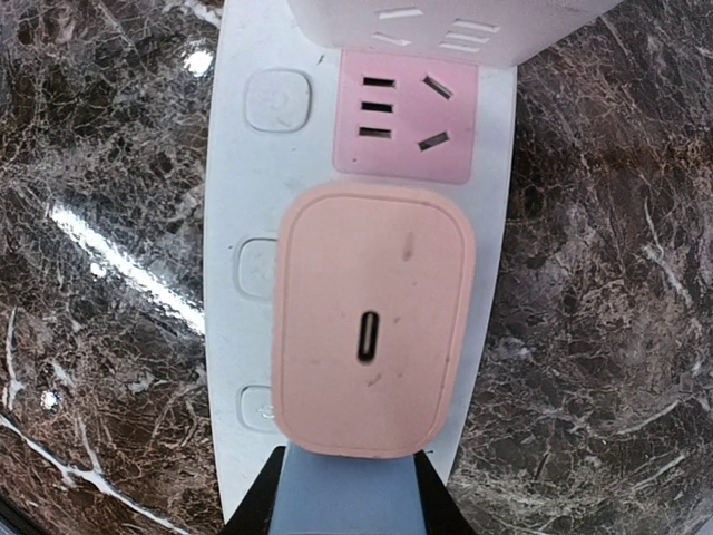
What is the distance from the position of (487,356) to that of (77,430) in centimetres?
19.2

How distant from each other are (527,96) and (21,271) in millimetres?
215

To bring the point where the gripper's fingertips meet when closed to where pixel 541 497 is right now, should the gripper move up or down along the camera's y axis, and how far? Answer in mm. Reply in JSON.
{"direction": "down", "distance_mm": 61}

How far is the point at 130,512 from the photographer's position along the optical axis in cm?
15.7

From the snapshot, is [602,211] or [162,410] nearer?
[602,211]

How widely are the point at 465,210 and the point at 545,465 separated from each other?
0.451ft

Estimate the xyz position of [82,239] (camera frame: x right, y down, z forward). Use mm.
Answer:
(-102, -12, 124)

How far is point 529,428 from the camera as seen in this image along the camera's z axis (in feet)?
0.454

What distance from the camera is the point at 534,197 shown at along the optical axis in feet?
0.388

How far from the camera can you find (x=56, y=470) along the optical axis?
154mm

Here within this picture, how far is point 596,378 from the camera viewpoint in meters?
0.133

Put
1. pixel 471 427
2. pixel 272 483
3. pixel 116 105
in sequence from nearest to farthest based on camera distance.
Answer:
pixel 272 483 < pixel 116 105 < pixel 471 427

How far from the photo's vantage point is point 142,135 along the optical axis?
11.6 centimetres

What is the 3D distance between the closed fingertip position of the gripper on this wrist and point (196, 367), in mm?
72

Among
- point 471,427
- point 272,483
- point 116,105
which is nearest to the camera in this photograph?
point 272,483

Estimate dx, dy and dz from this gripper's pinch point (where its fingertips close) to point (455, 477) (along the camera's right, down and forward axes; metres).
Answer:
(0.047, 0.038, 0.051)

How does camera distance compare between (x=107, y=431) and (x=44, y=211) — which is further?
(x=107, y=431)

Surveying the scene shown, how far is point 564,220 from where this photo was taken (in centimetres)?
12.0

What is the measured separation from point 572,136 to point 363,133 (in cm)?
8.6

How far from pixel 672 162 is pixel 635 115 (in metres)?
0.027

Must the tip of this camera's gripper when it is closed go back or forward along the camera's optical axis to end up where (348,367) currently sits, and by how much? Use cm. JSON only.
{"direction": "back", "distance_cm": 4.4}

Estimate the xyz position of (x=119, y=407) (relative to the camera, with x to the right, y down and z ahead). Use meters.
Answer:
(-0.100, 0.061, 0.140)

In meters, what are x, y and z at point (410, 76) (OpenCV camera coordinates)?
(0.013, -0.040, 0.072)

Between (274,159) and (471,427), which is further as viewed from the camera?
(471,427)

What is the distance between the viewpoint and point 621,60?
105 mm

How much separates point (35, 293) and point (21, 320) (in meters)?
0.020

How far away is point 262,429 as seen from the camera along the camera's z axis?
0.093 meters
